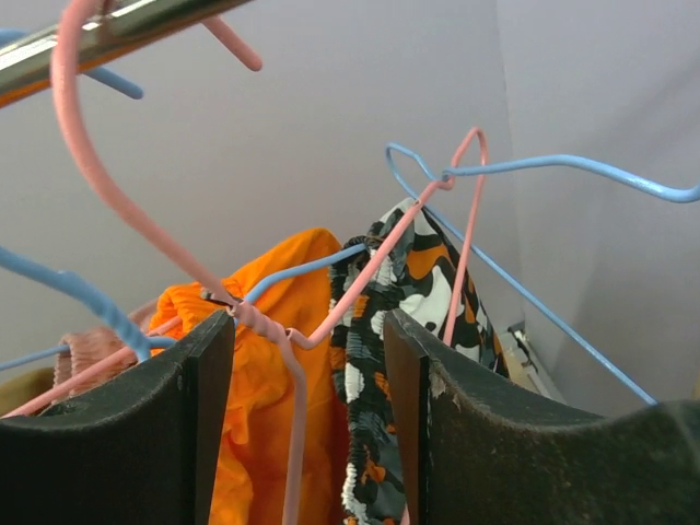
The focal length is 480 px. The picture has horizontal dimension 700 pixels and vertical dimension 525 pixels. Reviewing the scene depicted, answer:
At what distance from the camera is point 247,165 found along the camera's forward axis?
0.435 metres

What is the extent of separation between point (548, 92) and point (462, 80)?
0.081 meters

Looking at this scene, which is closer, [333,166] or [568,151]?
[568,151]

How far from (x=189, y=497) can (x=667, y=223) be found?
0.352 meters

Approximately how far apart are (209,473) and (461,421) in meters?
0.063

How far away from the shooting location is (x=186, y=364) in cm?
9.4

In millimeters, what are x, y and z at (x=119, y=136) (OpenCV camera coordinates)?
(-194, -107, 387)

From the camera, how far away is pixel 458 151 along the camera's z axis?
1.534ft

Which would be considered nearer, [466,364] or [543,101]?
[466,364]

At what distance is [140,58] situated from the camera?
36.6 centimetres

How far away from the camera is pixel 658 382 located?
0.408m

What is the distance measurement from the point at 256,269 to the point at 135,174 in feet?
0.720

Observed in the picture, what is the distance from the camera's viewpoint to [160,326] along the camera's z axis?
225 mm

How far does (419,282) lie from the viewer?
26.1 cm

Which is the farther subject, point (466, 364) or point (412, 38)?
point (412, 38)

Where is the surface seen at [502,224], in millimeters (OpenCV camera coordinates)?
(175, -43, 562)

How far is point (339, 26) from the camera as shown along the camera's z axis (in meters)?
0.401

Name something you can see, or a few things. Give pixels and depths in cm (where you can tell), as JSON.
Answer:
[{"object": "pink hanger", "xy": [260, 319]}, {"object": "clothes rail", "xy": [6, 77], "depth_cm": 8.6}]
